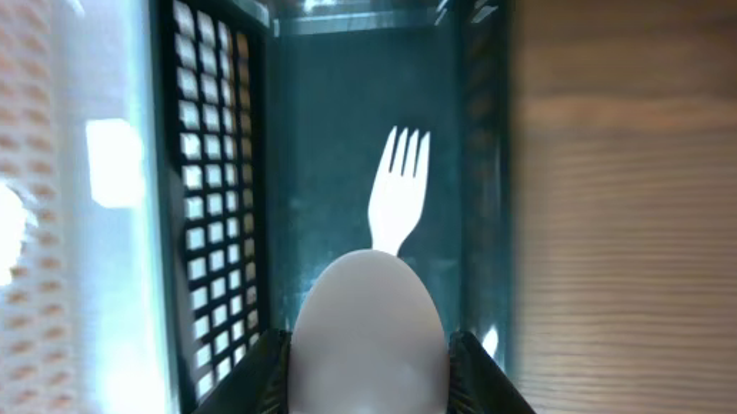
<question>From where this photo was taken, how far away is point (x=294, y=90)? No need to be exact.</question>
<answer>About 24 centimeters</answer>
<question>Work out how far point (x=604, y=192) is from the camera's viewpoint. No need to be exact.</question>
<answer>About 23 centimeters</answer>
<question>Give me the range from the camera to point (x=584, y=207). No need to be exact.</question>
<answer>About 23 centimeters</answer>
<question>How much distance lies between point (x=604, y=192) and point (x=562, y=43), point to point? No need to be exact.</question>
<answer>About 7 centimeters</answer>
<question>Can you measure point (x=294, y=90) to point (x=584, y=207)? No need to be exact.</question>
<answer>About 16 centimeters</answer>
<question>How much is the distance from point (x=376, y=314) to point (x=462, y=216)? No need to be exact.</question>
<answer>About 15 centimeters</answer>
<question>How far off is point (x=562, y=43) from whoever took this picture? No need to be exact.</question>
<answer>About 22 centimeters</answer>
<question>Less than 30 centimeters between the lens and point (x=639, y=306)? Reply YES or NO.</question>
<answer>YES</answer>
